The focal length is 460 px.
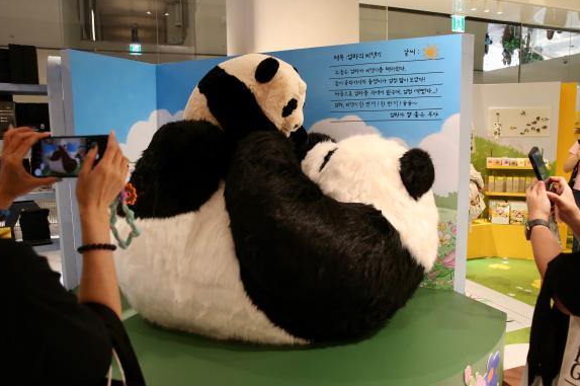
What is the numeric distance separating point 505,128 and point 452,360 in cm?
387

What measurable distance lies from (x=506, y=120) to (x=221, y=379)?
4.30 metres

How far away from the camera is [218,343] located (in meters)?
1.40

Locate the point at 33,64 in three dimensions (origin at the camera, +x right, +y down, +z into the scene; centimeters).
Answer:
(-171, -86, 310)

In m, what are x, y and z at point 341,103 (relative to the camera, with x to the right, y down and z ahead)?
(0.22, -0.38, 1.95)

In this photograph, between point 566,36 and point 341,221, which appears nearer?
point 341,221

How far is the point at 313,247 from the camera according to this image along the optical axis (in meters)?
1.20

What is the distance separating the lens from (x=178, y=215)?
4.59 ft

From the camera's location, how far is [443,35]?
5.66 feet

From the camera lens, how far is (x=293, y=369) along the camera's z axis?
1250 millimetres

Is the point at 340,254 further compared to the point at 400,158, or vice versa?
the point at 400,158

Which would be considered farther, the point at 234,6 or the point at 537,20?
the point at 537,20

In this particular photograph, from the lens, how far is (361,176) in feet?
4.85

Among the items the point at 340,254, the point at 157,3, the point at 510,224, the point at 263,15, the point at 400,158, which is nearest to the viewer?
the point at 340,254

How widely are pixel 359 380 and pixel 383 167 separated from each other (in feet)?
2.17

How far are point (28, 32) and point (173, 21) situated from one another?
5.18ft

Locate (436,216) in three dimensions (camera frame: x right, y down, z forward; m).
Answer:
(0.51, 0.08, 1.58)

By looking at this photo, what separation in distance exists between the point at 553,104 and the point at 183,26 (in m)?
4.19

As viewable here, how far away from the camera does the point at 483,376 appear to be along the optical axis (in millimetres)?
1366

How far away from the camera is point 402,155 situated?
1.56 m

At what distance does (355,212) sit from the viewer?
132cm

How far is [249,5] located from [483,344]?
1.85 metres

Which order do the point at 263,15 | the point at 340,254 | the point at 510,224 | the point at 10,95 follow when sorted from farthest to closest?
the point at 510,224
the point at 10,95
the point at 263,15
the point at 340,254
